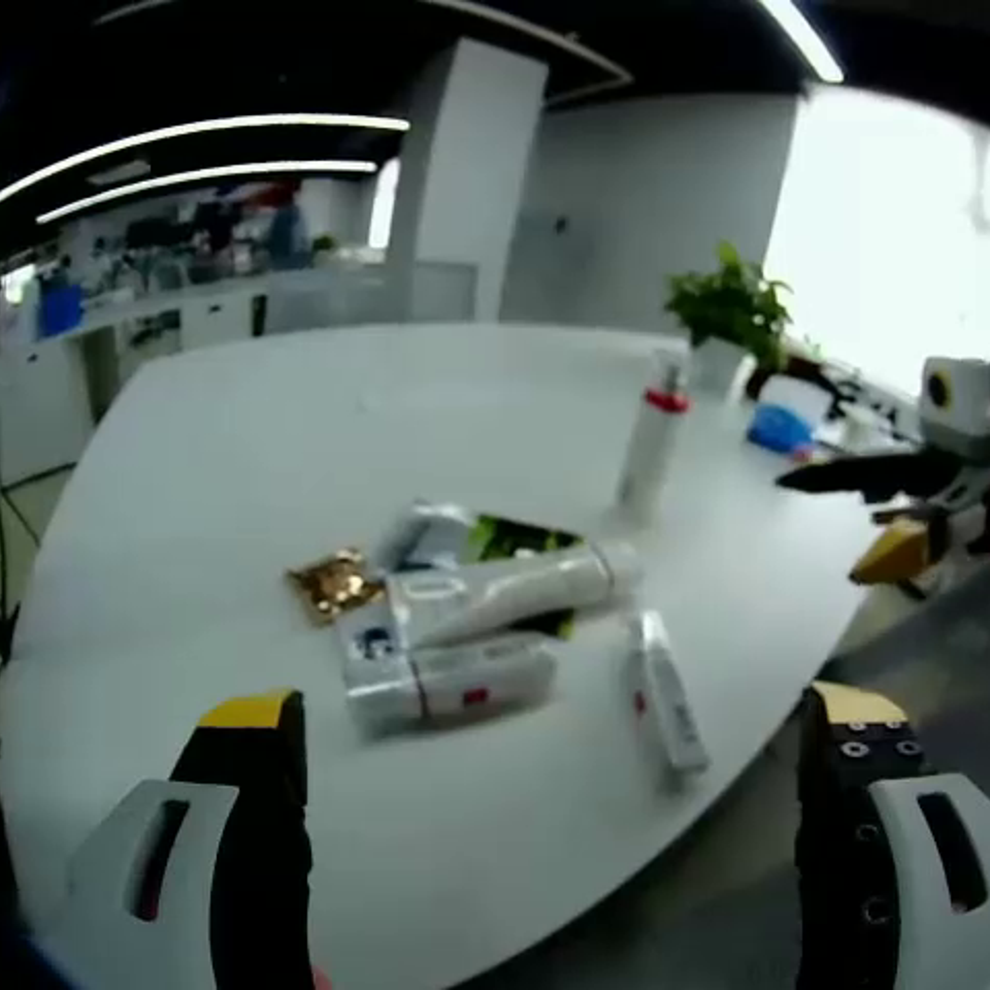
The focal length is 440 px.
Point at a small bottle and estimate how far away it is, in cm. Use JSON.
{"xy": [665, 403], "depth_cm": 37.2}
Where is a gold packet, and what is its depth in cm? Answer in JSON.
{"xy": [335, 586], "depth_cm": 29.1}
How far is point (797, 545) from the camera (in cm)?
45.0
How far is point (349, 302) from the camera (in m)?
1.078
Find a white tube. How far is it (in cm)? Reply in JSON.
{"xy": [440, 607], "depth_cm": 27.8}
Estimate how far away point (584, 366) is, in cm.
95.7
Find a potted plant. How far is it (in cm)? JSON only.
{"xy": [733, 314], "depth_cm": 89.7}
